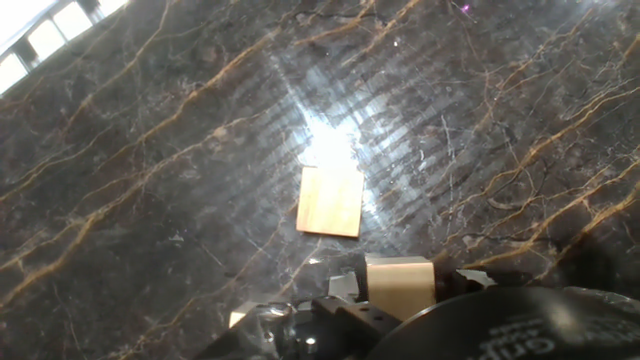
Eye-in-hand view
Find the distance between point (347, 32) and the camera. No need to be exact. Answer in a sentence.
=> Point (347, 32) sits about 0.24 m away.
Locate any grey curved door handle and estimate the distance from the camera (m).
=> I can't tell, because I don't see any grey curved door handle.
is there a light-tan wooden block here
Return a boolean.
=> true
